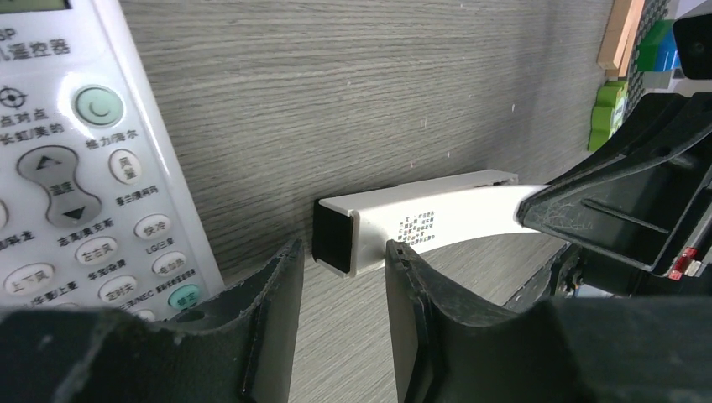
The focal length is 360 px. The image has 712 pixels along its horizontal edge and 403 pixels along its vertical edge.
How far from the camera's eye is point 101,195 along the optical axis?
8.1 cm

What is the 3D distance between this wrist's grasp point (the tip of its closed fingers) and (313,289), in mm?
31

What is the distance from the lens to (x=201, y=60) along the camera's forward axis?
10.8 cm

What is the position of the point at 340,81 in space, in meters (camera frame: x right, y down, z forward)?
(-0.006, -0.049, 0.146)

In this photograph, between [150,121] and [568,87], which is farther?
[568,87]

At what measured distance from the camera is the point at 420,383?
0.263 ft

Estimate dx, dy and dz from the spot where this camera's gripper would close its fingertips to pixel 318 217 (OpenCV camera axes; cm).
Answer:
(-1.2, -1.2, 0.2)

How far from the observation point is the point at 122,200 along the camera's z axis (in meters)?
0.084

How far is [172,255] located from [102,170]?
0.027 metres

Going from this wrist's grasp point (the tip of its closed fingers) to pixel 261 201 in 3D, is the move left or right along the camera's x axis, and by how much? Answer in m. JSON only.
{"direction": "left", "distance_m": 0.032}

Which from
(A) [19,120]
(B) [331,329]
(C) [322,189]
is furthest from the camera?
(B) [331,329]

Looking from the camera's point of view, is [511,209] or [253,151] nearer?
[253,151]

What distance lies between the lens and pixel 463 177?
8.31 inches

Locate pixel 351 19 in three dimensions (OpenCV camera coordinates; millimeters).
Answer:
(-2, -72, 142)

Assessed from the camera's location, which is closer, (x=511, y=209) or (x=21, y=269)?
(x=21, y=269)

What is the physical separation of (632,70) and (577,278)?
261 mm

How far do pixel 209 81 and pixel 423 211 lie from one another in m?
0.102

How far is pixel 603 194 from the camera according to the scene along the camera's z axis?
0.202 meters

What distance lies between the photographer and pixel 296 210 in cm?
14.7

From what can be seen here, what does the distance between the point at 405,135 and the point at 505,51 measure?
4.14 inches

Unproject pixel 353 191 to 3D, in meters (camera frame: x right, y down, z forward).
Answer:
(-0.001, -0.005, 0.167)

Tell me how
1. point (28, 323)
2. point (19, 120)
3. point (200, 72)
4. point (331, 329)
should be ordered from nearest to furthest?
point (28, 323), point (19, 120), point (200, 72), point (331, 329)

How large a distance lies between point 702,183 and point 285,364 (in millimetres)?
228

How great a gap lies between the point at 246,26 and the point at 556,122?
0.298 metres

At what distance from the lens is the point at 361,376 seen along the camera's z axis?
21.2 centimetres

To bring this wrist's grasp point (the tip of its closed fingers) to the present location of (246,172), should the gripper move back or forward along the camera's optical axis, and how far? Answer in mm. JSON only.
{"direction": "back", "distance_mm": 22}

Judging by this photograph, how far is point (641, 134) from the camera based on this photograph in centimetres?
21.2
